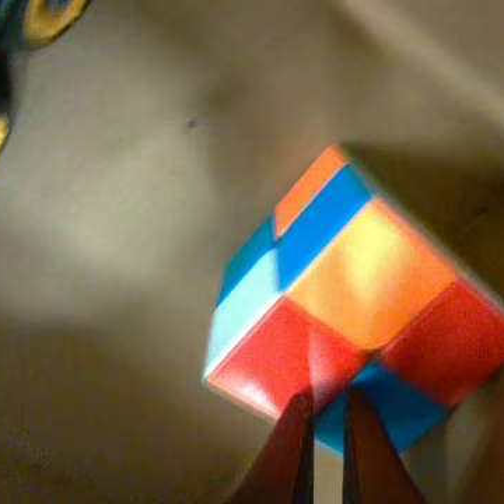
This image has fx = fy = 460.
Estimate the left/right move needed to align the gripper with the colour cube. In inches, please. Number only. Positive means right. -> 0.3
In the wrist cam, what up/down offset separates the end effector's pointing axis from the colour cube? In inches, please. Number only. Count down as positive. -> -1.0
